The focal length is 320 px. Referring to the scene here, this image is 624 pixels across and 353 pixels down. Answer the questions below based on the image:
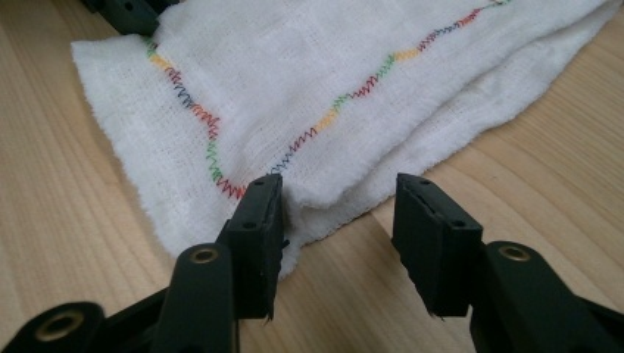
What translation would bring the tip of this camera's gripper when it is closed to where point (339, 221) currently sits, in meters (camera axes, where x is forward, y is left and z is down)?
(-0.005, 0.000, 0.009)

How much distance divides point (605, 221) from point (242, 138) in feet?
0.447

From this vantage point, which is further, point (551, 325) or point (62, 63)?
point (62, 63)

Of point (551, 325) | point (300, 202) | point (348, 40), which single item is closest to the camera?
point (551, 325)

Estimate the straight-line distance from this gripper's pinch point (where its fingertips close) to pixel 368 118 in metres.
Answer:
0.029

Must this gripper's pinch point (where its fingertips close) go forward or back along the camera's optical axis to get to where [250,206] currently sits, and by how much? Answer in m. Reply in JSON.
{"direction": "back", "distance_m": 0.036}

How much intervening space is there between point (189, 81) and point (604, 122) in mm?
176

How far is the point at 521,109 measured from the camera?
0.139m

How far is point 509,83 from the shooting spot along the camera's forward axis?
0.470 ft

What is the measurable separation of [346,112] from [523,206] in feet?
0.248

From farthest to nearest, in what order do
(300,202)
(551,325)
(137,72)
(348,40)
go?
(348,40) → (137,72) → (300,202) → (551,325)

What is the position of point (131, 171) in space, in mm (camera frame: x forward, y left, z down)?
(103, 58, -2)

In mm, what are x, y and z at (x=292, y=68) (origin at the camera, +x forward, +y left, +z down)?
(127, 8, -43)

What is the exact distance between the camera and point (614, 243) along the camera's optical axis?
115 mm

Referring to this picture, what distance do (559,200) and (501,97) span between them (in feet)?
0.161

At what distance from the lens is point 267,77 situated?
0.123m

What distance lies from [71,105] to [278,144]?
9.7 centimetres

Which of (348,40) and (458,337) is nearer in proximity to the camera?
(458,337)

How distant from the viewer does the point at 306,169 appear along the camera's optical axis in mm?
101

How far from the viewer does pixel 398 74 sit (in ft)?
0.434

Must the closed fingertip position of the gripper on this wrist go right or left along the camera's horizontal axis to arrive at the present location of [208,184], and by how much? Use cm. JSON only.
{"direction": "left", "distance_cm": 4.0}

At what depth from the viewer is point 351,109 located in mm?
116

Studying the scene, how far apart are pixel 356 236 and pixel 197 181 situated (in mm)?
56

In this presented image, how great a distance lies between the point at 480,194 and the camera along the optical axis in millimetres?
121

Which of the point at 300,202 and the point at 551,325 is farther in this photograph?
the point at 300,202

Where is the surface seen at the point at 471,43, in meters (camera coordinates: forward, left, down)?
(0.146, -0.074, -0.061)

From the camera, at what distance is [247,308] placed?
0.226 feet
